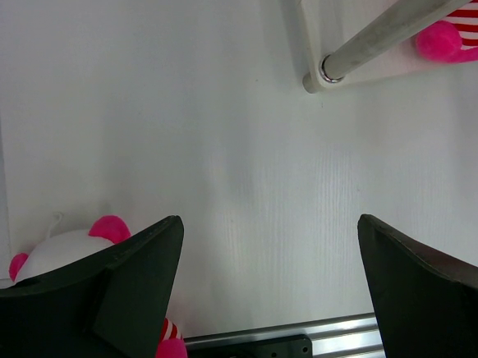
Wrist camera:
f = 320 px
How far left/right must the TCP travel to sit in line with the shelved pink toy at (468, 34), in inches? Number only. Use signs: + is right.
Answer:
+8
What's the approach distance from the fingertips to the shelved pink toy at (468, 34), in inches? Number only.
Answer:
9
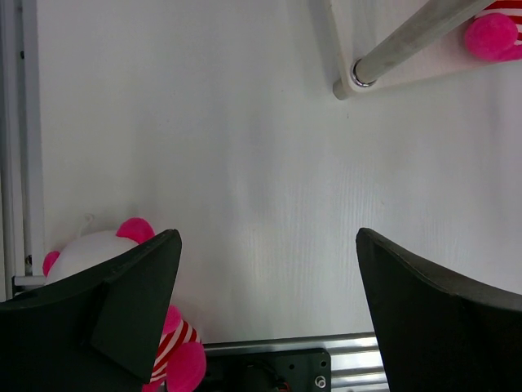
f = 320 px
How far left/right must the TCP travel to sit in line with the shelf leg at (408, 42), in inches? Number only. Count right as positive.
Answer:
+4
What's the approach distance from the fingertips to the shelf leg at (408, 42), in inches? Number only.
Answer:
6
